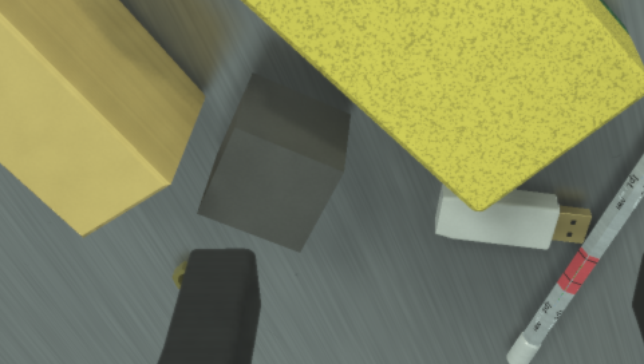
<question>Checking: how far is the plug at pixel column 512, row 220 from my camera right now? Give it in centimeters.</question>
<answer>The depth is 29.1 centimeters.</answer>
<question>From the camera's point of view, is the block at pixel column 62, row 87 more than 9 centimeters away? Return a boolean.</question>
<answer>True</answer>
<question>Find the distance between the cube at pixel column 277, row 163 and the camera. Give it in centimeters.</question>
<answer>That's 25.8 centimeters.</answer>
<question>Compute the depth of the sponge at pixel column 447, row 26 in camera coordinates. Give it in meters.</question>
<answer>It's 0.224 meters away.</answer>
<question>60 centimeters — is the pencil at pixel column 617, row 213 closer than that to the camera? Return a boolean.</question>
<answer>True</answer>
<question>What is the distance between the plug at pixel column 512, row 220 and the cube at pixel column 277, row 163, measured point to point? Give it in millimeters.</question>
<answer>I get 85 millimeters.</answer>
